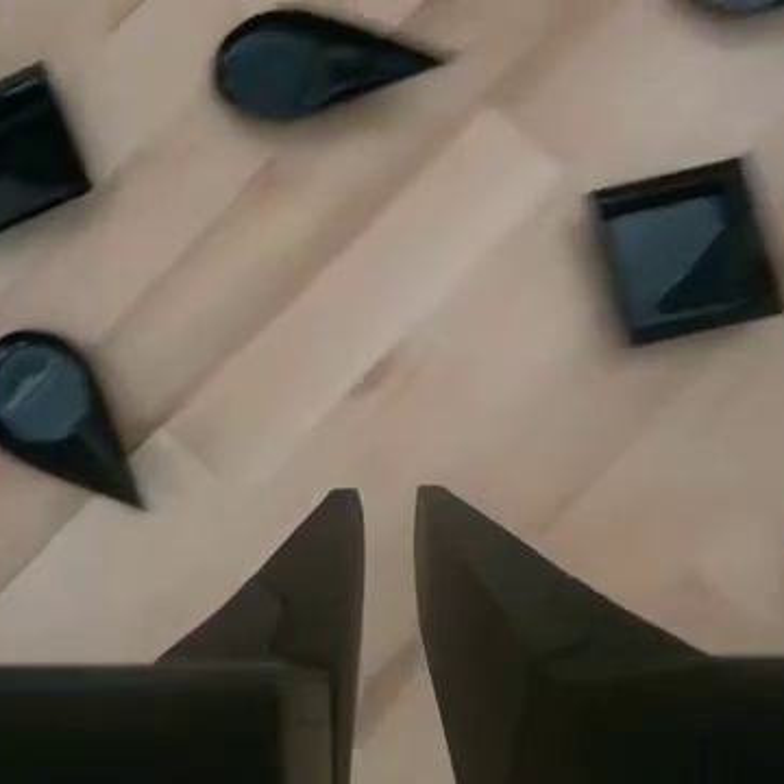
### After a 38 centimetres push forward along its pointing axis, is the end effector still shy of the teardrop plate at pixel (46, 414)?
No

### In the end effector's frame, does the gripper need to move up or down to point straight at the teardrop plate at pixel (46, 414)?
down

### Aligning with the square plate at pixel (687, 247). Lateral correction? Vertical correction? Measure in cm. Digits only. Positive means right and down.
+13, -2

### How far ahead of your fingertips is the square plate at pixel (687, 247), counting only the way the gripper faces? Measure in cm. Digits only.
17

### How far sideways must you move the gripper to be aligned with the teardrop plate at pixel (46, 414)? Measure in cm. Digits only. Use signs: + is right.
-12

